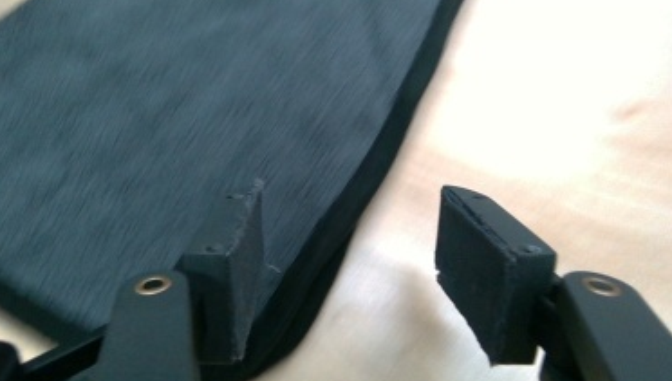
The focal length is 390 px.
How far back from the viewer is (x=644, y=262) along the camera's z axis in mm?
127

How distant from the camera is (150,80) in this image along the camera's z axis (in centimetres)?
16.6

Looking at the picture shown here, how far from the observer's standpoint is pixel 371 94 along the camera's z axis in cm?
16.3

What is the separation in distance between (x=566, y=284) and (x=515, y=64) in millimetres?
136

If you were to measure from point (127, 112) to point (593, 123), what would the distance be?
7.34 inches

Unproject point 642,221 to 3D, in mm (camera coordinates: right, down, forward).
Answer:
(102, 10, 134)

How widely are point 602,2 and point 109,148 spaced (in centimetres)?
23.6

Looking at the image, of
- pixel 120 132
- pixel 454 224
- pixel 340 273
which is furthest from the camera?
pixel 120 132

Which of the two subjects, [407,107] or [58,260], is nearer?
[58,260]

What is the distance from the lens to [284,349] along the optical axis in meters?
0.113

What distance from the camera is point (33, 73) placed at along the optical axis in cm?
16.9

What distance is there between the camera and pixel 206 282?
69 millimetres

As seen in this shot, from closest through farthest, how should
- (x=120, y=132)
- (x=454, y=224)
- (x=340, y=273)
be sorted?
(x=454, y=224) → (x=340, y=273) → (x=120, y=132)

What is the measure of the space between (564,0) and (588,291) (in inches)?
7.38

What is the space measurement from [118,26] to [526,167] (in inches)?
7.54

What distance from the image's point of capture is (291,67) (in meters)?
0.169

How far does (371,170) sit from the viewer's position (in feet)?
0.476

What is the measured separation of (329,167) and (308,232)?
0.090 ft

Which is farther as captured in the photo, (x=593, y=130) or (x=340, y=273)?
(x=593, y=130)

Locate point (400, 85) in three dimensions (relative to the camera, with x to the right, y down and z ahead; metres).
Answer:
(0.027, -0.044, 0.166)

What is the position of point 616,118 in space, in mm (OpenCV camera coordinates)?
(110, -28, 158)

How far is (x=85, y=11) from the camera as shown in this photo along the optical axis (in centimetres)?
18.9

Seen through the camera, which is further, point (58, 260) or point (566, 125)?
point (566, 125)
